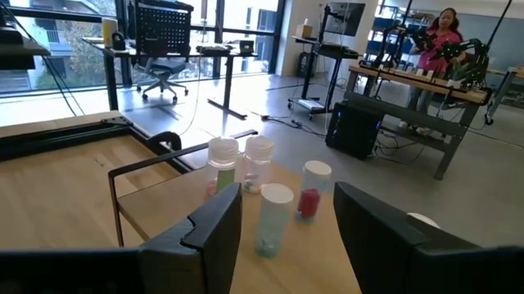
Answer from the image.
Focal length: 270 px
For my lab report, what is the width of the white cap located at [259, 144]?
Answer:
Probably around 0.031 m.
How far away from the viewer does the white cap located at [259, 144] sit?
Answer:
Close to 0.293 m.
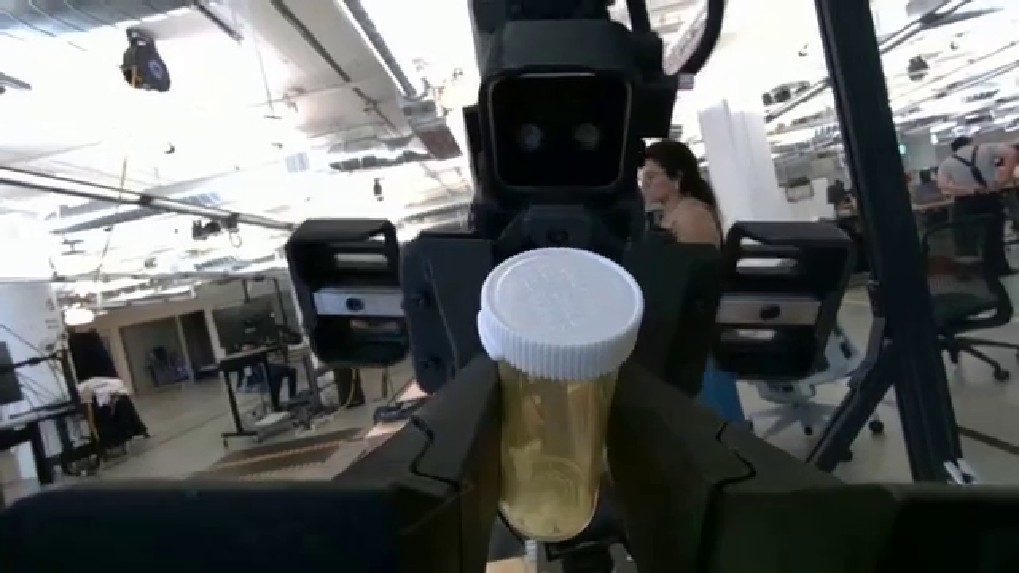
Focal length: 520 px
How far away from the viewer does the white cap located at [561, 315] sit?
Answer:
Close to 0.088 m.
